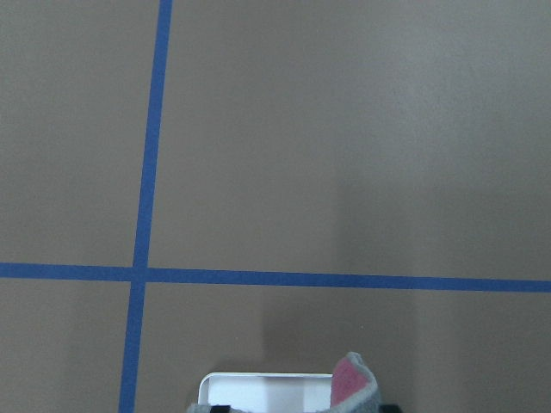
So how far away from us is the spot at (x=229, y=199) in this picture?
30.8cm or so.
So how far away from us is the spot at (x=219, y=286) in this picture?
29.4cm or so.
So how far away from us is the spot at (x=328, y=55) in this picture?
35.0cm or so.
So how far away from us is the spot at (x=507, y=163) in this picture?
36.2cm or so.
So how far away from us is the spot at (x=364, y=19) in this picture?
36.4cm or so.
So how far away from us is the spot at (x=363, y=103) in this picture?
34.7cm or so.
